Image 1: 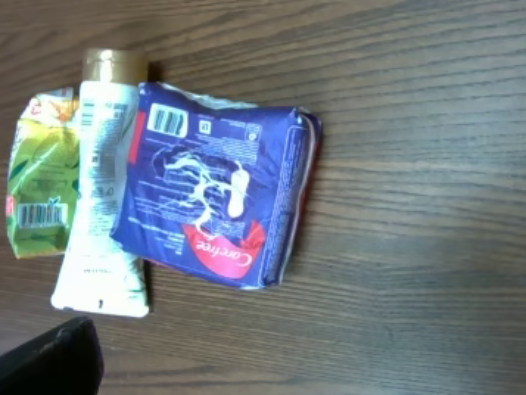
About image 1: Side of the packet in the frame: left.
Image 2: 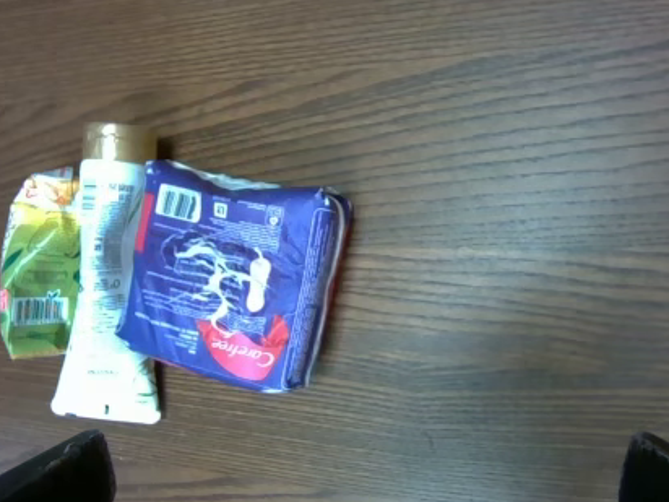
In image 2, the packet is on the left.
